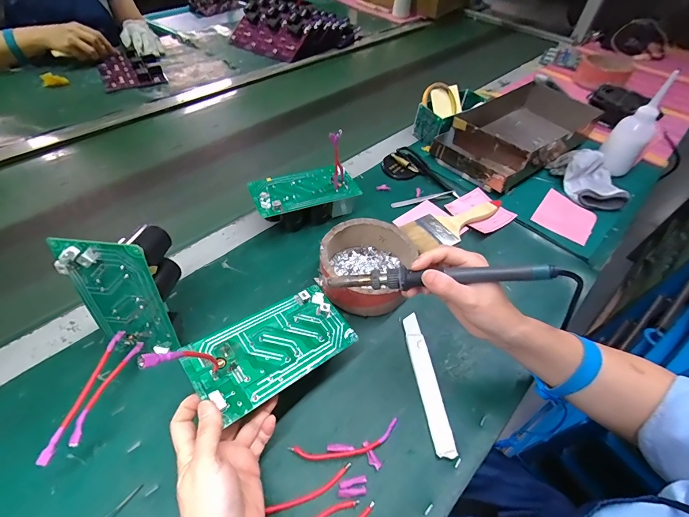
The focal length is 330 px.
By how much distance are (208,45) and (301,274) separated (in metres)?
0.865

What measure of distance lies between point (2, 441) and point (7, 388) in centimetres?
5.6

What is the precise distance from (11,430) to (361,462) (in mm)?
336

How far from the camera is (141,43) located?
886mm

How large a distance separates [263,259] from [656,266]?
1.343 metres

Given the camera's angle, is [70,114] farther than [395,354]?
Yes

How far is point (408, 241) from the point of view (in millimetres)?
437

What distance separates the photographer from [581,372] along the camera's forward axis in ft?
1.035

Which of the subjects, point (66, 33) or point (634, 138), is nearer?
point (634, 138)

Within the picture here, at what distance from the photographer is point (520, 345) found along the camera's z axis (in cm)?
30.8

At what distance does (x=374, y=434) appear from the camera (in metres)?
0.336

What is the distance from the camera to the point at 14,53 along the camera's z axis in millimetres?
788

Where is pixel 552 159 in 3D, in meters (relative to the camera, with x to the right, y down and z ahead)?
(0.407, -0.193, 0.650)

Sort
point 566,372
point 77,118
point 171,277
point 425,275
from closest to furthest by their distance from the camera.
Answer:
point 425,275, point 566,372, point 171,277, point 77,118

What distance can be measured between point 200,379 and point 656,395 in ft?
1.321

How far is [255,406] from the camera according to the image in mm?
279

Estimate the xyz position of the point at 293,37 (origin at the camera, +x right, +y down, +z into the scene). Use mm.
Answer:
(-141, -605, 911)

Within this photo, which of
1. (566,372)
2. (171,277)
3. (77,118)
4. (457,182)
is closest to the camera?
(566,372)

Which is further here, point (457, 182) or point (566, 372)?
point (457, 182)

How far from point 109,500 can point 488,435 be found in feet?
1.168

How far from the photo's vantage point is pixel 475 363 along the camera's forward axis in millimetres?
390

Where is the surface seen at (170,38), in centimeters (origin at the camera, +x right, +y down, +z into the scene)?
(-51.7, -65.3, 98.7)

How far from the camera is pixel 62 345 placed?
0.377m
